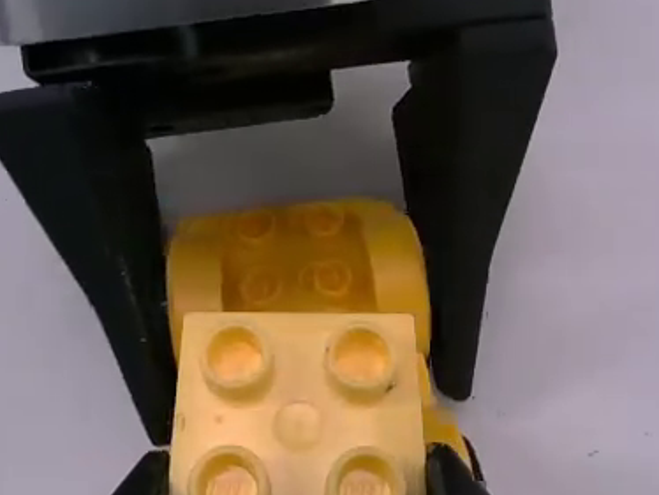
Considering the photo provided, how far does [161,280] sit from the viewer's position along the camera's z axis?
5.67 inches

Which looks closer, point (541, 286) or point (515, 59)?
point (515, 59)

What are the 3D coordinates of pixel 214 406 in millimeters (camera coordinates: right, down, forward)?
(-15, 21, 89)

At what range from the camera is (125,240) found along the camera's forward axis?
0.428ft

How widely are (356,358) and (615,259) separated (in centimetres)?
11.7

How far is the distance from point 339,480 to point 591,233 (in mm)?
131

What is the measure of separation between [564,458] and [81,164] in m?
0.121

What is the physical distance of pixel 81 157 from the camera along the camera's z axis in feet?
0.399

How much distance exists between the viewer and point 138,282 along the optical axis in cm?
13.4

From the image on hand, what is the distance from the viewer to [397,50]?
0.126 metres

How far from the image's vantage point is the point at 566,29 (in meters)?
0.230

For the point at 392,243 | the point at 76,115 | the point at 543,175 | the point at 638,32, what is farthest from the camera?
the point at 638,32

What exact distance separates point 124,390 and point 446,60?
10.6cm

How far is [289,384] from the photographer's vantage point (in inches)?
3.59

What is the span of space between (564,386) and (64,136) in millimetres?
125

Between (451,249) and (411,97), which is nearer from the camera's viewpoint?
(451,249)

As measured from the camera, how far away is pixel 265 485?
83 mm

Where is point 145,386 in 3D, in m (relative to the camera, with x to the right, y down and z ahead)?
(-0.038, 0.029, 0.140)

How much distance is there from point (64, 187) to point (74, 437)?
0.221 feet

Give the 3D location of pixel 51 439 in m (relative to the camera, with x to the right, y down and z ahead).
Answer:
(-0.065, 0.045, 0.159)

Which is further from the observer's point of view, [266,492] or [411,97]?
[411,97]

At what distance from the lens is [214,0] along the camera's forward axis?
0.238 ft

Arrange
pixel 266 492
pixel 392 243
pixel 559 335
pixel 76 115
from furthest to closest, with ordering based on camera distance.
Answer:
1. pixel 559 335
2. pixel 392 243
3. pixel 76 115
4. pixel 266 492
